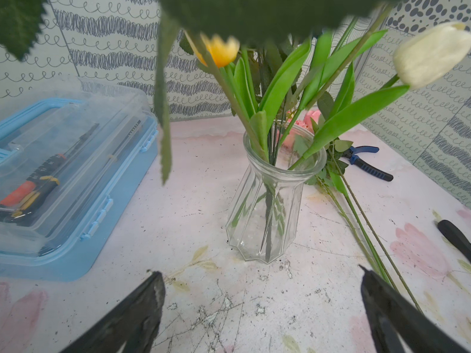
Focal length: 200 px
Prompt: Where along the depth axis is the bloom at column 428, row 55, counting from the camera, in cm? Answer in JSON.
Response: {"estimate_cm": 14.0}

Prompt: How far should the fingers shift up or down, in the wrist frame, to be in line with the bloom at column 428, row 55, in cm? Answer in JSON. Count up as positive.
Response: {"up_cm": 9.2}

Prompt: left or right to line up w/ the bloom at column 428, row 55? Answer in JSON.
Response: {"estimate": "right"}

